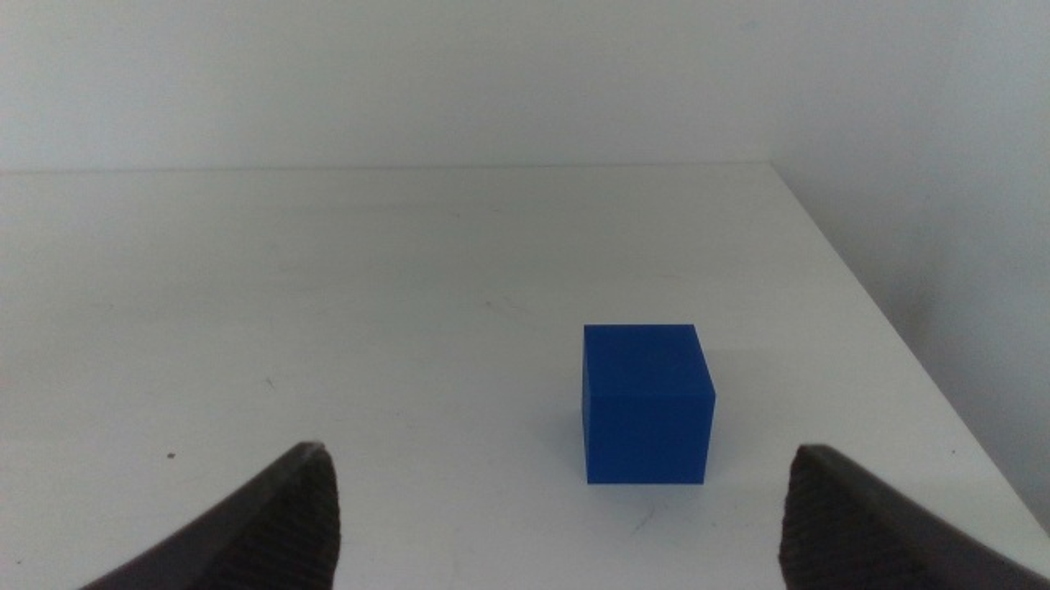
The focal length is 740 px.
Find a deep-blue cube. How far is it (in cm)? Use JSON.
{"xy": [647, 377], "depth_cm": 30.3}
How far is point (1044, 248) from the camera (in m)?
0.487
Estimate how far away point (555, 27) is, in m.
0.584
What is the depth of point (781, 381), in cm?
38.3
